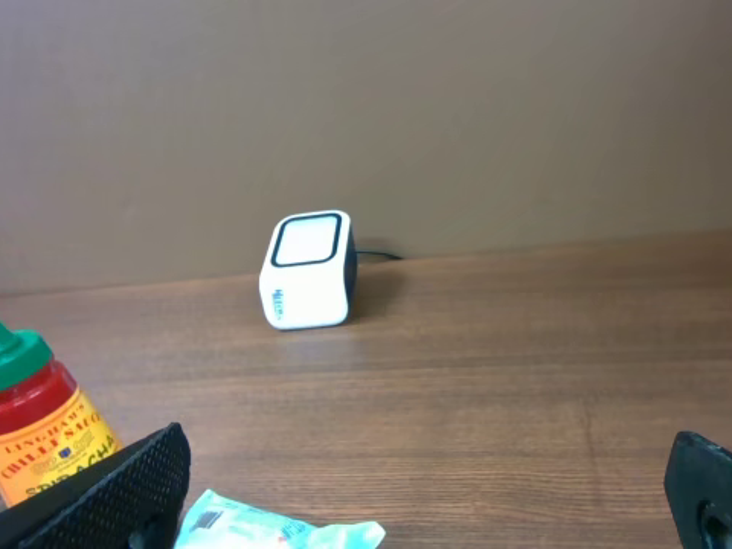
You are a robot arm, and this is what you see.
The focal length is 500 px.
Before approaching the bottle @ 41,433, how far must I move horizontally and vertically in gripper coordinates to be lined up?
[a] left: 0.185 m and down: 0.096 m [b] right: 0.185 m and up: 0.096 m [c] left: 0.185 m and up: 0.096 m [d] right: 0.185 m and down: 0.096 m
[a]

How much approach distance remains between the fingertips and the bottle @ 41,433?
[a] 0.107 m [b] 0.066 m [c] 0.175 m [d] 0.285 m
[a]

